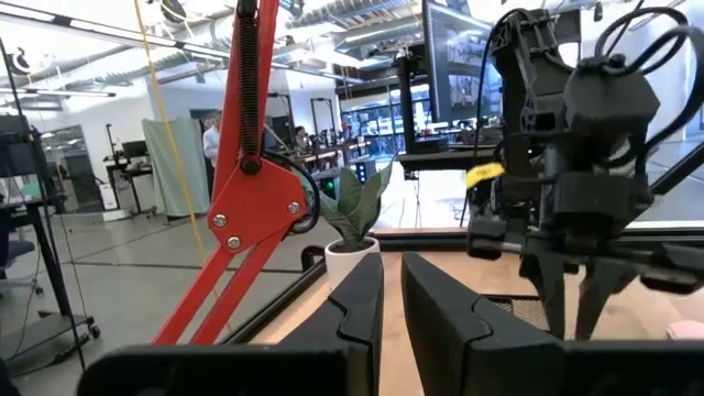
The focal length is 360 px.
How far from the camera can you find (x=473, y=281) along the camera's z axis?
599 millimetres

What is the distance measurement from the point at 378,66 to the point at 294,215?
18.795 feet

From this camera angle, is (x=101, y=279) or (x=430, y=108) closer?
(x=430, y=108)

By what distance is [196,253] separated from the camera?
13.954 ft

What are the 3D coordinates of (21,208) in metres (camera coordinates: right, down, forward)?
(-2.180, 0.044, 2.303)

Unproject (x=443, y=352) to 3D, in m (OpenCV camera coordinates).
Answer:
(0.017, 0.030, 0.070)

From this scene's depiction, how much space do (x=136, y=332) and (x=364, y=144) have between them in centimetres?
374.4

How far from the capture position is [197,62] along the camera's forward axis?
212.30 inches

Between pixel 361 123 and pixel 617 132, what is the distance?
5201 mm

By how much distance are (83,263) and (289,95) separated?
3.501 meters

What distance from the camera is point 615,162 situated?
30.7 centimetres

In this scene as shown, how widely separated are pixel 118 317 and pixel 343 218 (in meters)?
3.028

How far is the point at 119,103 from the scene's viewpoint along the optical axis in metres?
5.429

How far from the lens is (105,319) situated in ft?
9.148

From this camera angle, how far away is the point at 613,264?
0.965 ft

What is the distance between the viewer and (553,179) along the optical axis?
318mm

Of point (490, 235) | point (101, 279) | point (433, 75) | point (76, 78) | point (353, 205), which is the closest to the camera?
point (490, 235)

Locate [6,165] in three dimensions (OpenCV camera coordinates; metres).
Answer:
(-2.080, -0.216, 2.103)

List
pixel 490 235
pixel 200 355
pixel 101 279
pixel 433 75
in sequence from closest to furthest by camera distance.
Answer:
1. pixel 200 355
2. pixel 490 235
3. pixel 433 75
4. pixel 101 279

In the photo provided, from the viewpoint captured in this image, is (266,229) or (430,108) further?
(430,108)

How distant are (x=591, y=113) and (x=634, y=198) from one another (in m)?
0.079

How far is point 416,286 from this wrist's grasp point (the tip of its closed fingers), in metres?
0.025

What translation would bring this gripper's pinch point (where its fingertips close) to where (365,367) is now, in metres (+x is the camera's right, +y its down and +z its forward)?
(-0.008, 0.006, -0.056)

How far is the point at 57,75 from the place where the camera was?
5.064 m

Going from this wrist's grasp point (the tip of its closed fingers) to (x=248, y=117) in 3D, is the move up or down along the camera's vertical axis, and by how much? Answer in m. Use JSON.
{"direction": "up", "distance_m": 0.063}

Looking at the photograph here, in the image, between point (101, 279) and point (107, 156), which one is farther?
point (107, 156)

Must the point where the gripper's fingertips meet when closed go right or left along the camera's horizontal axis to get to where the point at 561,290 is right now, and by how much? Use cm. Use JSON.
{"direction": "right", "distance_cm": 17.3}
